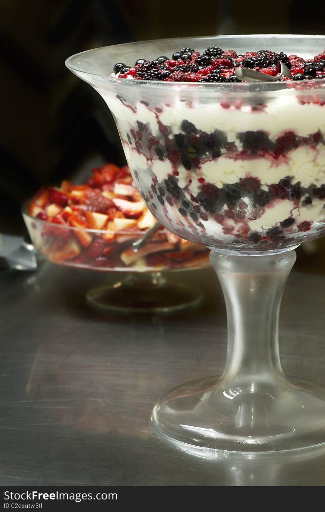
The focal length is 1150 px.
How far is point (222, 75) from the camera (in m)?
1.034
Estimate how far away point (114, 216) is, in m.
1.437
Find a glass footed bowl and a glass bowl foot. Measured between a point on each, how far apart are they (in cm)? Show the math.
Glass footed bowl: at (124, 259), depth ≈ 139.5 cm
Glass bowl foot: at (144, 296), depth ≈ 146.7 cm
Difference across the image ≈ 5.2 cm
Depth difference = 146.7 - 139.5 = 7.2 cm
Total distance = sqrt(difference across the image^2 + depth difference^2) = sqrt(5.2^2 + 7.2^2) = 8.9 cm
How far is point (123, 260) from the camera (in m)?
1.396
